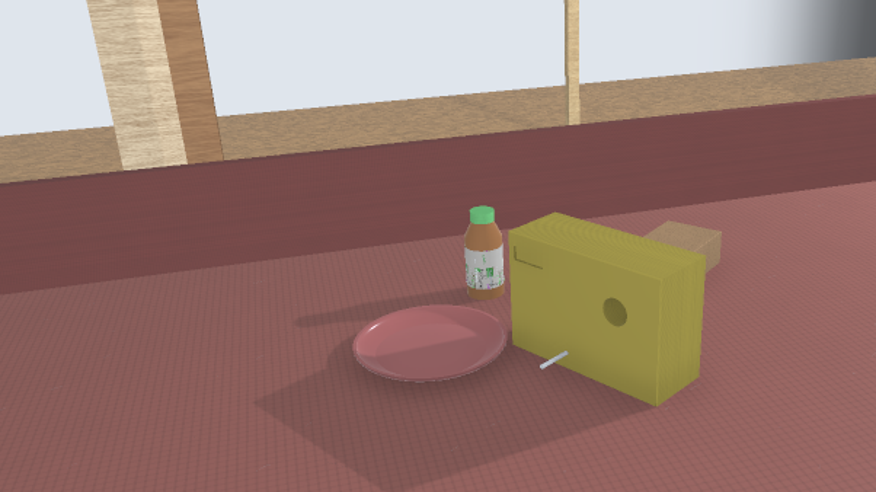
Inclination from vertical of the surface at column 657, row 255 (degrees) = 90
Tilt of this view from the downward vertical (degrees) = 68
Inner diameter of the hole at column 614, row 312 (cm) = 3.0
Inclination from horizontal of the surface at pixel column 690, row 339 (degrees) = 90
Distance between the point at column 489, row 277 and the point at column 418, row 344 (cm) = 14.4
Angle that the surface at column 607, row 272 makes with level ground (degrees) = 89
